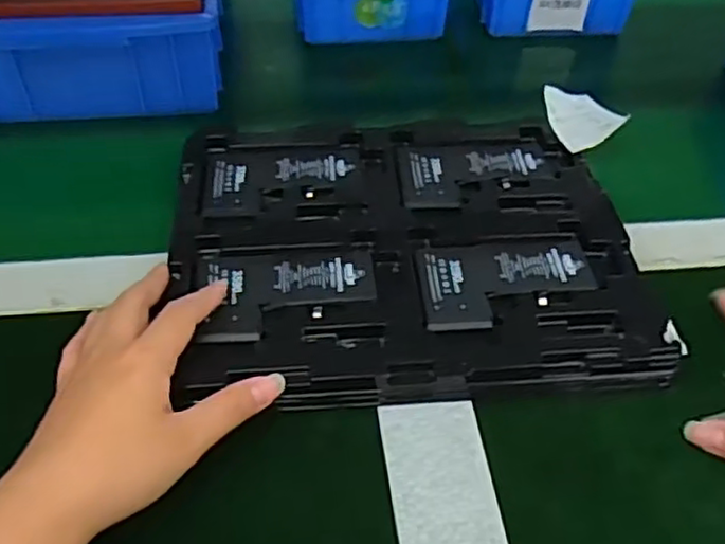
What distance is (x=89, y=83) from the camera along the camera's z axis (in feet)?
1.729

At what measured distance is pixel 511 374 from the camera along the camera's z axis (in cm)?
38.1

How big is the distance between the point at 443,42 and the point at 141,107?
28.2 centimetres

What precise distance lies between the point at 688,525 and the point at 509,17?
0.436 meters

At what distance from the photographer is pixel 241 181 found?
1.569 ft

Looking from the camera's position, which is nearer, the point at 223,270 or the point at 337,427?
the point at 337,427

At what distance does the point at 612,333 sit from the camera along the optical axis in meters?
0.394

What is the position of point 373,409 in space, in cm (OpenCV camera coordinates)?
(0.5, 7.2, 38.2)

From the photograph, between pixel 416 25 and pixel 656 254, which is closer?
pixel 656 254

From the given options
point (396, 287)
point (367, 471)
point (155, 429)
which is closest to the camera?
point (155, 429)

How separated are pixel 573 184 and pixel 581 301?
0.322ft

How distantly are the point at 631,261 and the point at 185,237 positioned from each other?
27.0 centimetres

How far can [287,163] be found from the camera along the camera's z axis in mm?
493

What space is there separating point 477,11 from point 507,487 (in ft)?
1.482

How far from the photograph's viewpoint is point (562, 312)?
40.5 centimetres

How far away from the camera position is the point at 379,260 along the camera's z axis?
43.1 centimetres

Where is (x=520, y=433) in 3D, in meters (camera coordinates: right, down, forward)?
(0.081, 0.083, 0.376)

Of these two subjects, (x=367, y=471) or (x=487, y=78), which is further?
(x=487, y=78)

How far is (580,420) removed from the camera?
0.381 m

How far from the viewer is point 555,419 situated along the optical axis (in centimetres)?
38.1

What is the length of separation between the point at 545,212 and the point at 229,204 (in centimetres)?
20.1

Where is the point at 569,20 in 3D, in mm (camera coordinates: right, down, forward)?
(178, -216, 621)

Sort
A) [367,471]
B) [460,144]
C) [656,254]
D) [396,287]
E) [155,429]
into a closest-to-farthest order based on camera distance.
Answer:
[155,429] → [367,471] → [396,287] → [656,254] → [460,144]
